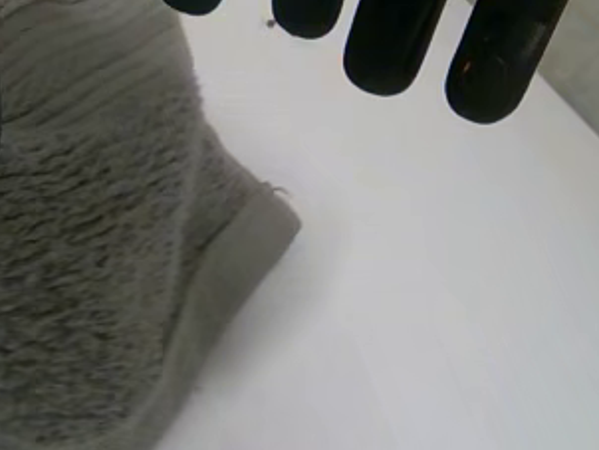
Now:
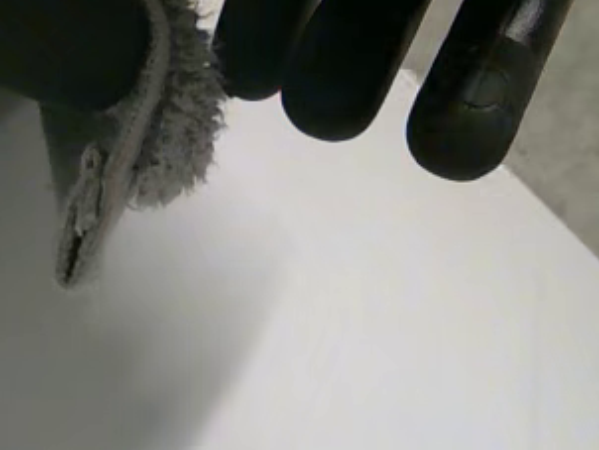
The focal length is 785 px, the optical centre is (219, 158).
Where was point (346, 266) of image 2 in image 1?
out of view
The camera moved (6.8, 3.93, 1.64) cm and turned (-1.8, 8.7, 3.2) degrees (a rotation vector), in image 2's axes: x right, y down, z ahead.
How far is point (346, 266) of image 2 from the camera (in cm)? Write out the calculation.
In image 1: out of view, so can't triangulate
Depth ≈ 32.8 cm
